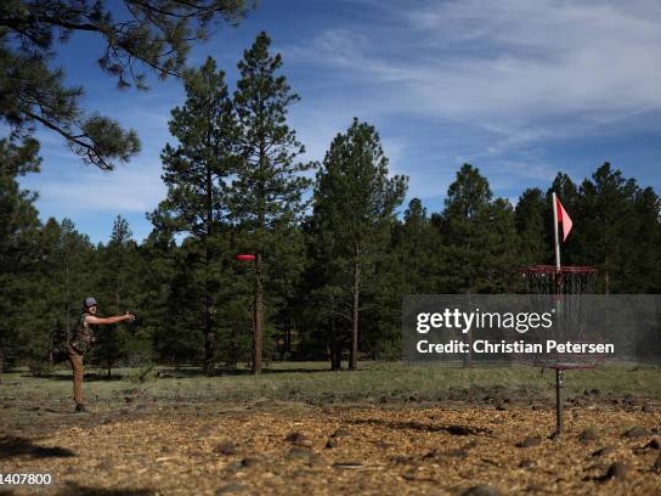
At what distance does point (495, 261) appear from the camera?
34.2 meters

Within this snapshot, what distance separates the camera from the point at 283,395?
15.5m

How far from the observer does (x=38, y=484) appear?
257 inches

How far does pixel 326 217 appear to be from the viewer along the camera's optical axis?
32.9 m

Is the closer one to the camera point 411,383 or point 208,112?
point 411,383

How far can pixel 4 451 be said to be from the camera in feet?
27.4

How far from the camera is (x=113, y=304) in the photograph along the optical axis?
3785cm

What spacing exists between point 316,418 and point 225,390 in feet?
25.0

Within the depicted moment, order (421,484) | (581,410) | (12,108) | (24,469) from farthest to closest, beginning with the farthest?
(581,410) → (12,108) → (24,469) → (421,484)

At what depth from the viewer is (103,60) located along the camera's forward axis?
30.6 ft

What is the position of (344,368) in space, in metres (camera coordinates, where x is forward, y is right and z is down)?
(36.93, 0.80, 6.89)

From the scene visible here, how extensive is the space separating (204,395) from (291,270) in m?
14.2

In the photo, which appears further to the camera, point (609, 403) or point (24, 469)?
point (609, 403)

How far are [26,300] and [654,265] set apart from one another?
3816cm

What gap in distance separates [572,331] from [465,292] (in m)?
27.8

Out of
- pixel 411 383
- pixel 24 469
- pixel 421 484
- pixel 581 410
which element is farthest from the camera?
pixel 411 383

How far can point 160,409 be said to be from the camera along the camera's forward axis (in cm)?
1254

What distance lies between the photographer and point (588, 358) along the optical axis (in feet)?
26.1

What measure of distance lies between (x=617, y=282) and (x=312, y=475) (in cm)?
3874

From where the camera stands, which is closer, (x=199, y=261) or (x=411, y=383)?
(x=411, y=383)

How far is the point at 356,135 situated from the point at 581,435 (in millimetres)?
24825

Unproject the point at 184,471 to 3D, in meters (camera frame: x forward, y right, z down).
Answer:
(6.88, -1.55, 2.36)

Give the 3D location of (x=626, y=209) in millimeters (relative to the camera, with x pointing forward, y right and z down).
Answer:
(43445, 19903, -2575)
